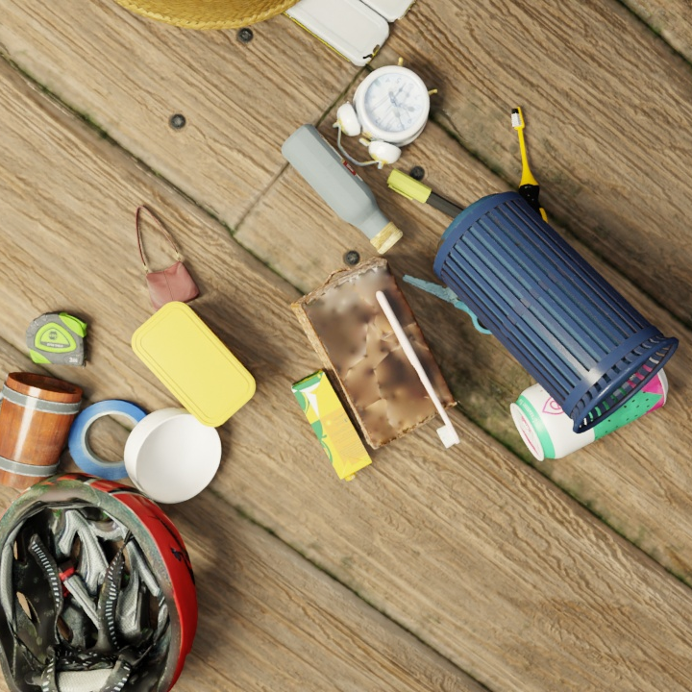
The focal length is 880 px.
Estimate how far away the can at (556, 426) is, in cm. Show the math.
Opposite edges: (512, 419), (666, 400)
Real size: about 18.0 cm
Size in pixels = sqrt((666 - 512)^2 + (419 - 400)^2) = 155 px
Depth = focal length * real size / size in pixels = 880 * 18.0 / 155 = 102.2 cm
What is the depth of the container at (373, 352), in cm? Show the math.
Opposite edges: (332, 273), (416, 427)
Real size: about 19.5 cm
Size in pixels = sqrt((416 - 332)^2 + (427 - 273)^2) = 175 px
Depth = focal length * real size / size in pixels = 880 * 19.5 / 175 = 98.1 cm
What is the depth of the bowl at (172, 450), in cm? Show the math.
Opposite edges: (123, 454), (222, 454)
Real size: about 10.9 cm
Size in pixels = 222 - 123 = 99 px
Depth = focal length * real size / size in pixels = 880 * 10.9 / 99 = 96.9 cm
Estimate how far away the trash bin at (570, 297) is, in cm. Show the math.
Opposite edges: (467, 207), (633, 395)
Real size: about 26.9 cm
Size in pixels = sqrt((633 - 467)^2 + (395 - 207)^2) = 251 px
Depth = focal length * real size / size in pixels = 880 * 26.9 / 251 = 94.3 cm
